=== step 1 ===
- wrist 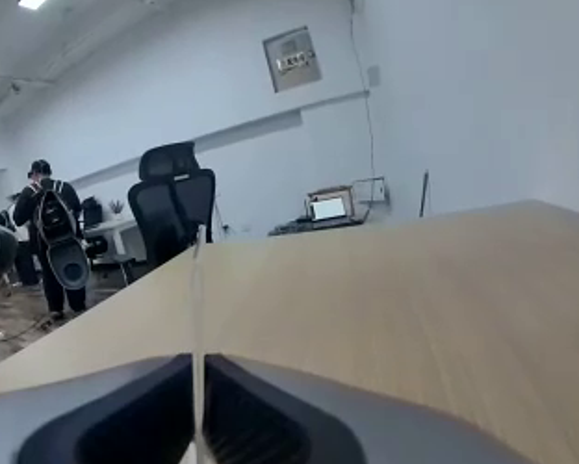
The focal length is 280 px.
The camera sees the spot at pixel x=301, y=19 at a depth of 207 cm.
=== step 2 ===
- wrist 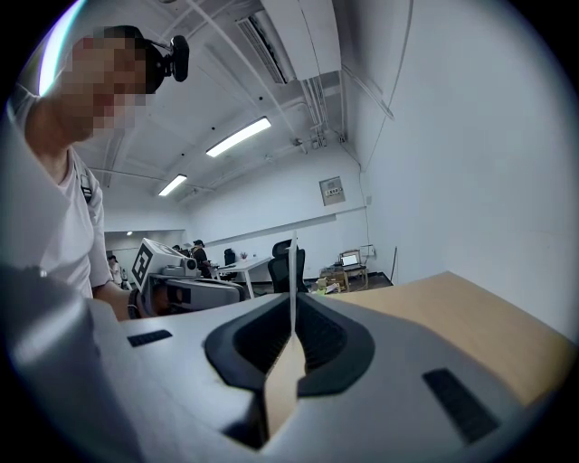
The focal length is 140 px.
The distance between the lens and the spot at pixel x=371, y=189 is 194 cm.
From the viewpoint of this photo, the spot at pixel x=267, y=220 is 292 cm away.
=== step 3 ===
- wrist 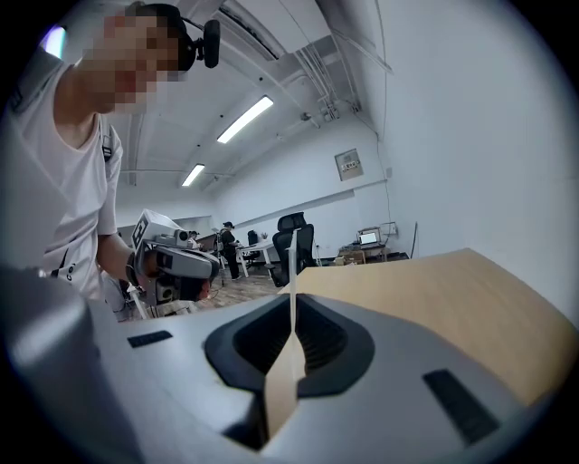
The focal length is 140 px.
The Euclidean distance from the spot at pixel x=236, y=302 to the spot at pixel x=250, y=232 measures 211 cm.
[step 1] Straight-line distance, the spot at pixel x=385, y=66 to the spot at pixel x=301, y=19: 91 cm.
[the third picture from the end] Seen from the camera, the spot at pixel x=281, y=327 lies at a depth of 33 cm.
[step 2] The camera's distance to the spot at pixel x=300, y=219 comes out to 267 cm.
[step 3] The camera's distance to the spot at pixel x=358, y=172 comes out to 207 cm.
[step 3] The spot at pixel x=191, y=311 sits 161 cm from the camera.
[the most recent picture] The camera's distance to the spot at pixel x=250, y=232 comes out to 368 cm.
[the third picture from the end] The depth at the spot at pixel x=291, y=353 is 28 cm.
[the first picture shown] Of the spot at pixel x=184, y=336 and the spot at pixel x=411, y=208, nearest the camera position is the spot at pixel x=184, y=336.
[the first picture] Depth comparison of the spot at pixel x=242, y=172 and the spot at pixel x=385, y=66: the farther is the spot at pixel x=242, y=172.
